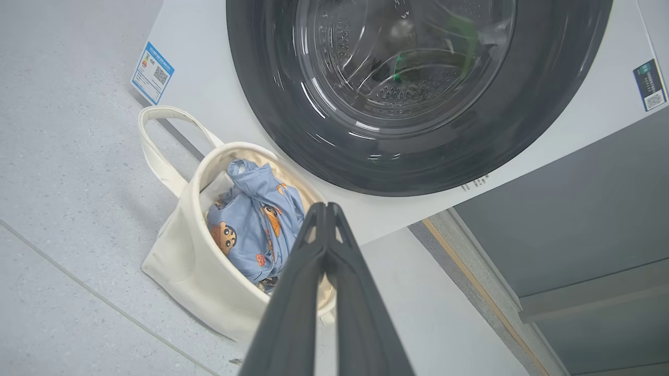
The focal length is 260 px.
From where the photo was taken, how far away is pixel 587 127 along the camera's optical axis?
0.382m

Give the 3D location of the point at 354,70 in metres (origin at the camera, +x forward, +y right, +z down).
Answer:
(0.463, 0.037, -0.239)

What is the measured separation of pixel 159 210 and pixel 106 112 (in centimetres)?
24.6

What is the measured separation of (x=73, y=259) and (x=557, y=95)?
0.768 m

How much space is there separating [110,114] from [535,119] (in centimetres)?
80.2

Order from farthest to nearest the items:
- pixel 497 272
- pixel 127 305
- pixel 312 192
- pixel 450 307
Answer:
pixel 497 272
pixel 450 307
pixel 312 192
pixel 127 305

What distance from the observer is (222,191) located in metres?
0.480

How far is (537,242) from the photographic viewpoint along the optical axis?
172.4cm

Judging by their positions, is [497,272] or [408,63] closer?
[408,63]

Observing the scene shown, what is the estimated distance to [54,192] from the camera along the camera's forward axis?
40.3cm

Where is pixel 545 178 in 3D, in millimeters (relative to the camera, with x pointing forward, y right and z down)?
(1492, 1267, -133)

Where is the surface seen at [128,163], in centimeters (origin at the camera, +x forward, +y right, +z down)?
(51.4, -42.7, -7.8)

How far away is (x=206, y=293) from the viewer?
417 millimetres

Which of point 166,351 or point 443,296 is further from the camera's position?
point 443,296

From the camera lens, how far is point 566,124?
0.388 metres

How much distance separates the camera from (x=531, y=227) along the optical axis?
5.526 ft

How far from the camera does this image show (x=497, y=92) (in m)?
0.377

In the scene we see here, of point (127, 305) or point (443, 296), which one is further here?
point (443, 296)

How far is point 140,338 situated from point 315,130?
0.466m

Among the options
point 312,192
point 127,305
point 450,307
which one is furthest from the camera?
point 450,307

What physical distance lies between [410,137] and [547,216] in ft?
5.604

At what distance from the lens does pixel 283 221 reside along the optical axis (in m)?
0.459

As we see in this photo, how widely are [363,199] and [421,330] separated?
0.819 meters
